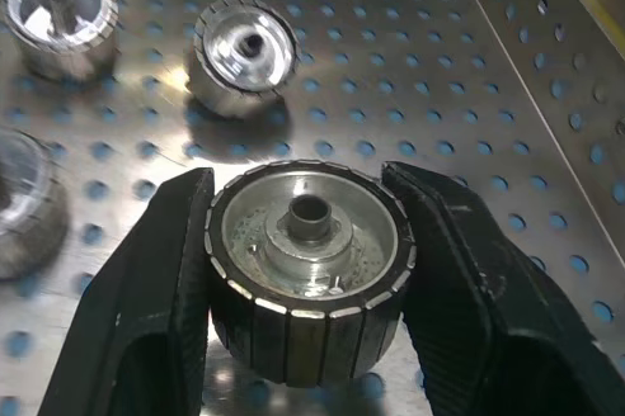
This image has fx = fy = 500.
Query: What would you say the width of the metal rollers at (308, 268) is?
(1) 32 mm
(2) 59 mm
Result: (1) 32 mm
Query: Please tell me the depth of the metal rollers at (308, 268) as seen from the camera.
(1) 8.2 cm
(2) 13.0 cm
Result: (1) 8.2 cm
